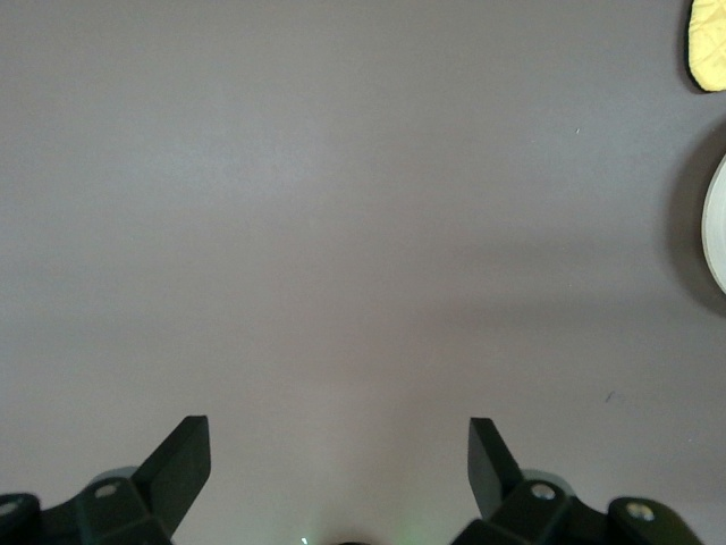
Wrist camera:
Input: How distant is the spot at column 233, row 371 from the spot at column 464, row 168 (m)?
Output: 0.438 m
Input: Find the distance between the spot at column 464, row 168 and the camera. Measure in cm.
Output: 58.3 cm
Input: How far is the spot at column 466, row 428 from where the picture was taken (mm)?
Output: 649 mm
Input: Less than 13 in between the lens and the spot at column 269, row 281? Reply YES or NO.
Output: NO
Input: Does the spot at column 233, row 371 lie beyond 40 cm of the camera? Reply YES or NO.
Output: YES
